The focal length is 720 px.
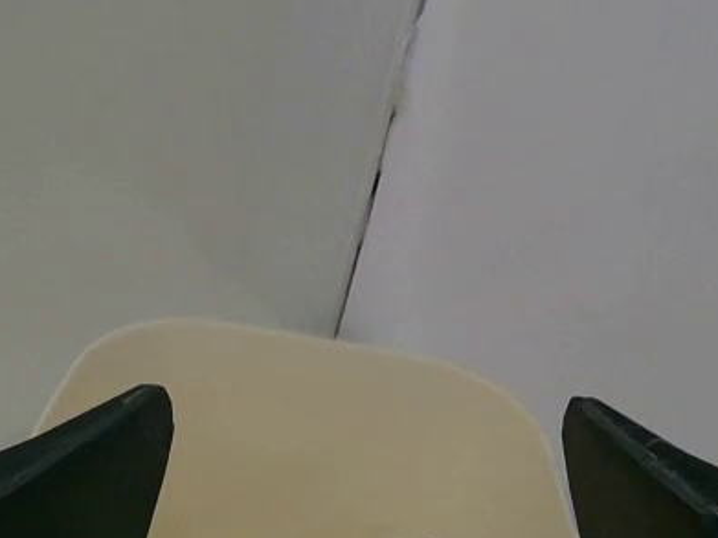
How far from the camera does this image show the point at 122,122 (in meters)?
0.451

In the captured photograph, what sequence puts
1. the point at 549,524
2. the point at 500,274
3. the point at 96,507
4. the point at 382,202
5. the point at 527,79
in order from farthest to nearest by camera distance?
1. the point at 382,202
2. the point at 500,274
3. the point at 527,79
4. the point at 549,524
5. the point at 96,507

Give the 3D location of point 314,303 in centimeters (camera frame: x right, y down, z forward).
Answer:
(-4.4, 3.6, 72.7)

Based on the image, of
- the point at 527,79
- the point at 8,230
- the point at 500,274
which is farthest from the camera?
the point at 500,274

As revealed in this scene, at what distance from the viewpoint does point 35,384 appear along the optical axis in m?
0.502

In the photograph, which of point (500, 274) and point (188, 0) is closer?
point (188, 0)

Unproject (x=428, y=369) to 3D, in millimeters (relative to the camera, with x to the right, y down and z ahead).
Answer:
(33, 48, 340)

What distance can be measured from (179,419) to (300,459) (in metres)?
0.065

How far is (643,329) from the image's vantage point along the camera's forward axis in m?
0.553

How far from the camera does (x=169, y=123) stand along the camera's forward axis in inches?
18.88

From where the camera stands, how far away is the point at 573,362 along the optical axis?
1.968 ft

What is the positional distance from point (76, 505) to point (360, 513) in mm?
279

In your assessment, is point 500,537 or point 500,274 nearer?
point 500,537

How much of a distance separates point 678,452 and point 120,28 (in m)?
0.398

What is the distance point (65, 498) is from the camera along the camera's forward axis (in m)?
0.105

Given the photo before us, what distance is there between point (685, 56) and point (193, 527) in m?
0.432

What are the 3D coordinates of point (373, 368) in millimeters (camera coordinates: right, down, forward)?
(7, 47, 339)

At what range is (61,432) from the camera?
0.117m

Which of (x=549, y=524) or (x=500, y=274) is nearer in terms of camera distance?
(x=549, y=524)

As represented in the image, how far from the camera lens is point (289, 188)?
1.987 feet

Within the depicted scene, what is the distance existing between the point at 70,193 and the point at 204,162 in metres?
0.102

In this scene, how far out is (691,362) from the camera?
0.534 m

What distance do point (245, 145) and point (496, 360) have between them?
0.961 ft
